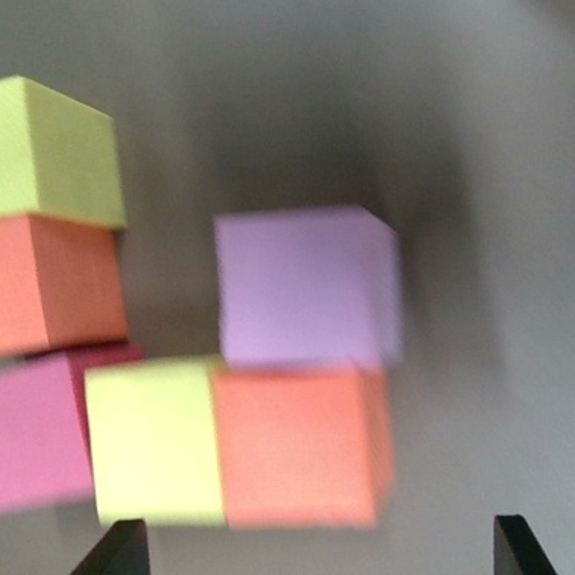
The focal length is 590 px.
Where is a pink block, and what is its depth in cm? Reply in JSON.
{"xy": [29, 433], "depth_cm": 25.4}
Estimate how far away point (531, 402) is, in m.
0.27
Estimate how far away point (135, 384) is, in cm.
24.3
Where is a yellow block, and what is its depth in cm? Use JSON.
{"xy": [157, 442], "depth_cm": 24.1}
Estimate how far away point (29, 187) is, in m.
0.25
